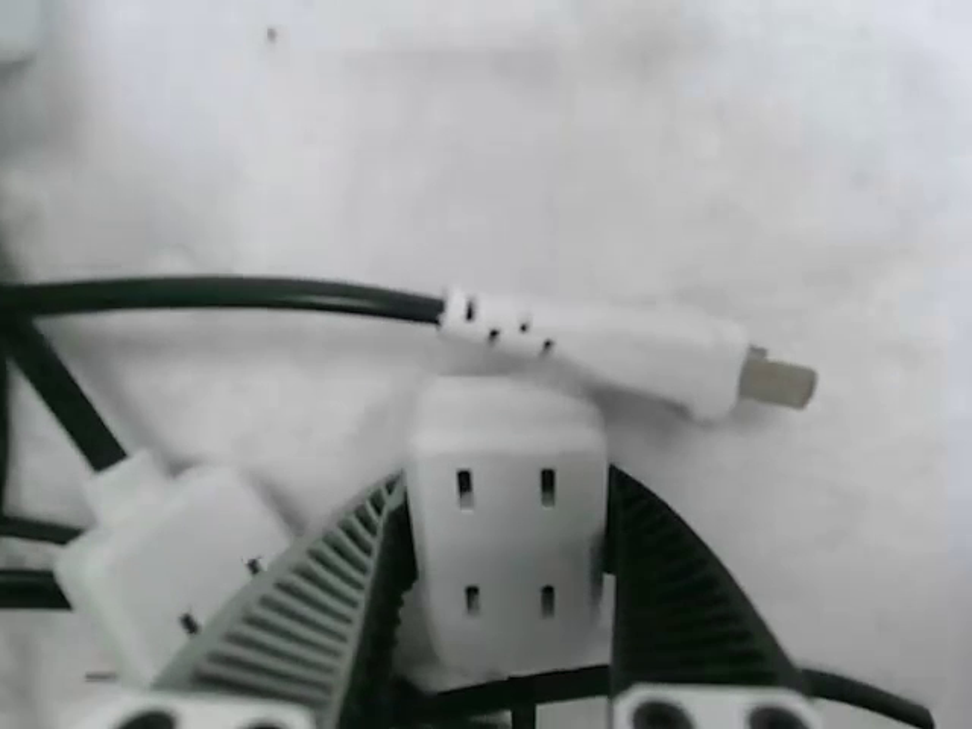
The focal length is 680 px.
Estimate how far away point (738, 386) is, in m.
0.099
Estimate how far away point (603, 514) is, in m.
0.101
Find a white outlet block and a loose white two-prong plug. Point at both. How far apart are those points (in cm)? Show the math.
White outlet block: at (504, 524), depth ≈ 9.9 cm
Loose white two-prong plug: at (608, 347), depth ≈ 9.8 cm
Difference in the image plane ≈ 3.0 cm
Depth difference = 9.9 - 9.8 = 0.1 cm
Total distance = √(difference in the image plane² + depth difference²) = √(3.0² + 0.1²) = 3.0 cm
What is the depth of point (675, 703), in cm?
7.2
